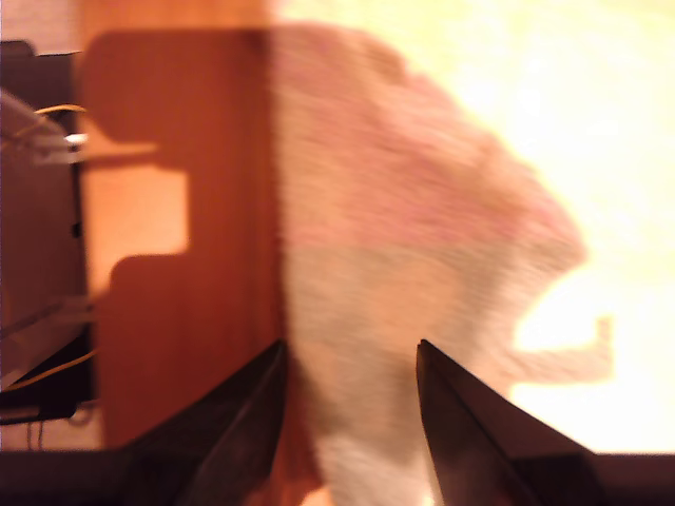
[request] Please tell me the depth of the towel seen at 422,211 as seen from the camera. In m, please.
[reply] 0.145 meters
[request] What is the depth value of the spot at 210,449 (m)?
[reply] 0.079 meters
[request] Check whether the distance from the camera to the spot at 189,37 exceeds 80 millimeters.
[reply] yes
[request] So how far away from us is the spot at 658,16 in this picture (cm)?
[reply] 14.5 centimeters
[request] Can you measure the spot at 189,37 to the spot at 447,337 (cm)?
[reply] 11.6 centimeters
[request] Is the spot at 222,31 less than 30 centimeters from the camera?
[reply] yes
